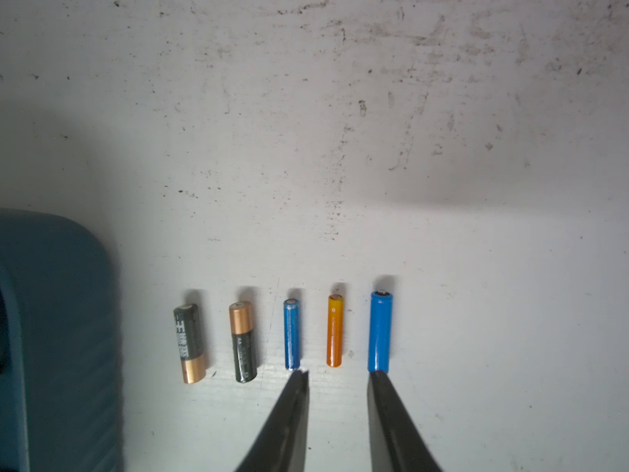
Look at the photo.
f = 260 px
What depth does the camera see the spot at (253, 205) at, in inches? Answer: 7.0 in
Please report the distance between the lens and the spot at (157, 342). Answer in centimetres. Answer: 19.8 cm
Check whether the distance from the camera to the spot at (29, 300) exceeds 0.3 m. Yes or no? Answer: No
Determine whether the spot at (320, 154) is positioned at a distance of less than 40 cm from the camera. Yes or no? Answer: Yes
